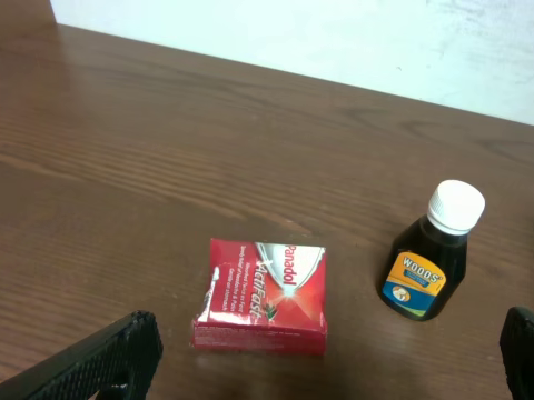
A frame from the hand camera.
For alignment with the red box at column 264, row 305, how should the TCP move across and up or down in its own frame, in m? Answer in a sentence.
Aligning the claw with the red box at column 264, row 305 in gripper coordinates takes 0.037 meters to the left and 0.091 meters down.
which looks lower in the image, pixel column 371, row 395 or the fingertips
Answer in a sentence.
Pixel column 371, row 395 is lower in the image.
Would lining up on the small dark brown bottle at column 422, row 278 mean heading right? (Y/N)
Y
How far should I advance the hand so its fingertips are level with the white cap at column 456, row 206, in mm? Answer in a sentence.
To be level with the white cap at column 456, row 206, the gripper must still advance 121 millimeters.
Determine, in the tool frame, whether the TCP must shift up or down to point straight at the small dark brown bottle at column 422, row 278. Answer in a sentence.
For pointing at the small dark brown bottle at column 422, row 278, the required vertical shift in the gripper's own frame is down.
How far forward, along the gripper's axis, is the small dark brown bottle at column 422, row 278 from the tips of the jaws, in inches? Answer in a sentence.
The forward offset of the small dark brown bottle at column 422, row 278 from the gripper's fingertips along the gripper's pointing direction is 5.1 inches.
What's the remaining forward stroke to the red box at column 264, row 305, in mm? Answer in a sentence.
Counting only the direction the gripper points, the red box at column 264, row 305 is ahead of the jaw tips by 109 millimeters.
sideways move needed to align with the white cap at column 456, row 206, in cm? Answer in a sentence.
To line the gripper up with the white cap at column 456, row 206, it needs to move 8.1 centimeters to the right.
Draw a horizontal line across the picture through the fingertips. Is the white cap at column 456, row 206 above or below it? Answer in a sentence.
In the picture, the white cap at column 456, row 206 is above the fingertips.
